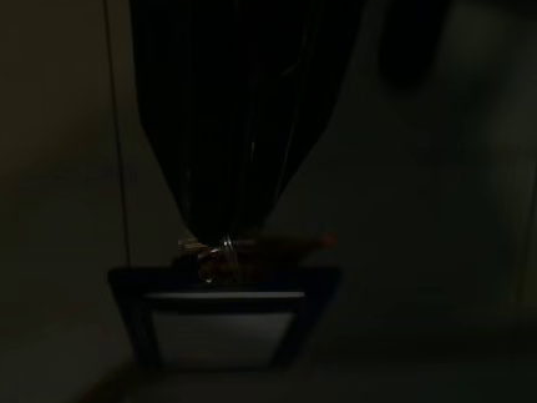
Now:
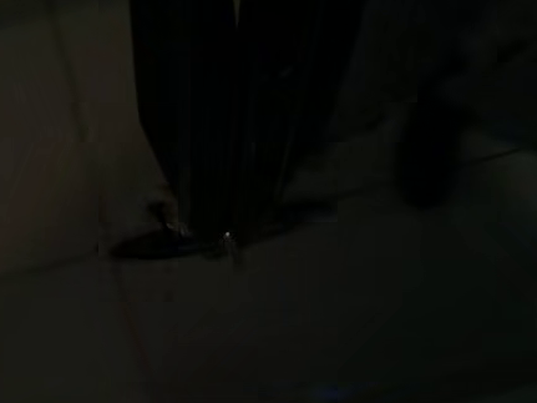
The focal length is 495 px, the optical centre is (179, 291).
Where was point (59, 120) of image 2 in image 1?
[95, 43]
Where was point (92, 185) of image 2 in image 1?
[117, 116]
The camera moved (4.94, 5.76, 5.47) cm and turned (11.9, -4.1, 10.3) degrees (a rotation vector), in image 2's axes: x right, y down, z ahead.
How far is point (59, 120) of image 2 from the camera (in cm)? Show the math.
In image 1: (95, 43)
Lens distortion: small
Without the rotation = (95, 43) rotated by (-11.9, 4.1, -10.3) degrees = (105, 176)
Parallax in y = 176 − 120 = 56 px
Pixels from centre = 176 − 291 = -115 px
Depth = (focal length × move down − pixels from centre × move ahead) / parallax = (495 × 5.76 − (-115) × 5.47) / 56 = (2851.2 − (-629.05)) / 56 = 3480.25 / 56 = 62.1 cm
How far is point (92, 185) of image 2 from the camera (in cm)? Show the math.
In image 1: (117, 116)
Lens distortion: small
Without the rotation = (117, 116) rotated by (-11.9, 4.1, -10.3) degrees = (135, 235)
Parallax in y = 235 − 185 = 50 px
Pixels from centre = 235 − 291 = -56 px
Depth = (focal length × move down − pixels from centre × move ahead) / parallax = (495 × 5.76 − (-56) × 5.47) / 50 = (2851.2 − (-306.32)) / 50 = 3157.52 / 50 = 63.2 cm
